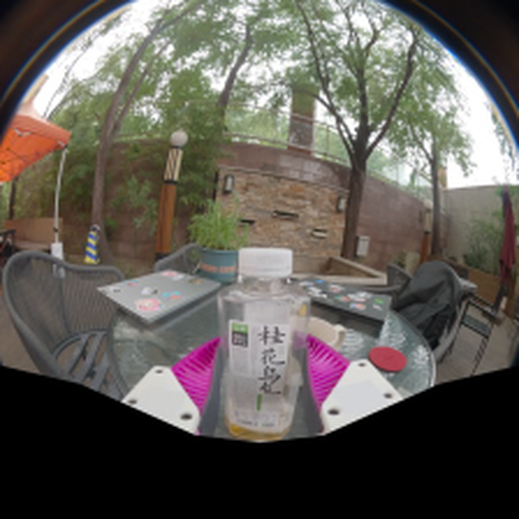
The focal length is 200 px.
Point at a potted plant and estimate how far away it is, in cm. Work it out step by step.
Position in the image: (221, 232)
Endpoints: (195, 242), (246, 242)
Size in pixels = 246 - 195 = 51 px
Actual size ≈ 17.2 cm
Depth = focal length * actual size / size in pixels = 200 * 17.2 / 51 = 67.5 cm
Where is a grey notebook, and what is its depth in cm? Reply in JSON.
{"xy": [149, 297], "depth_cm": 41.4}
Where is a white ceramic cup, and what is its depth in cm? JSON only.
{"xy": [334, 337], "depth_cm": 25.9}
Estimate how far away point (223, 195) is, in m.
2.88
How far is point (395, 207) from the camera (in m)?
3.68
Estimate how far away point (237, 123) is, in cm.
266.0
